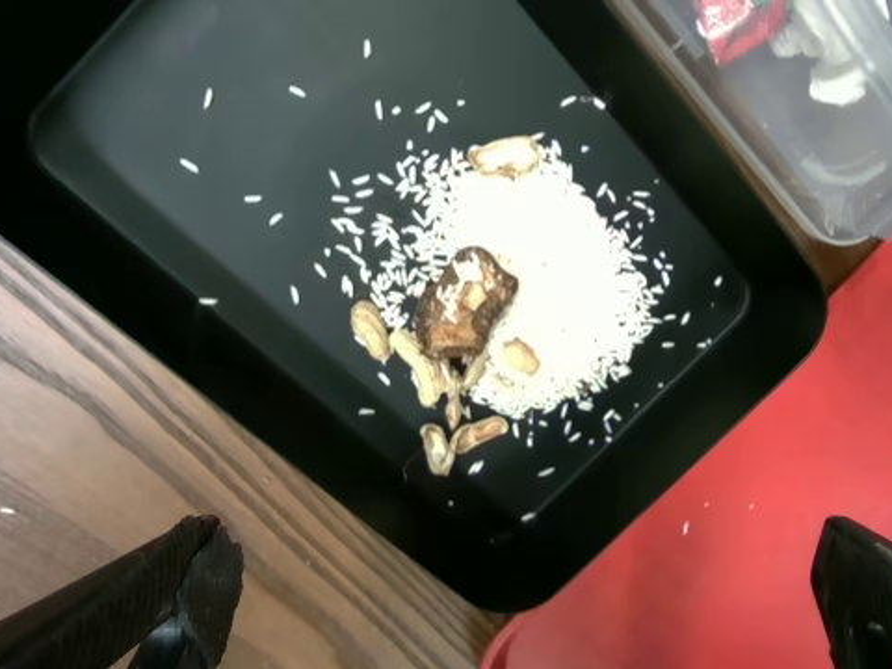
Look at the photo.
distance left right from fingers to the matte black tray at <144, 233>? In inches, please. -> Left 5.6 inches
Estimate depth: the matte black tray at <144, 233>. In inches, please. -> 8.7 inches
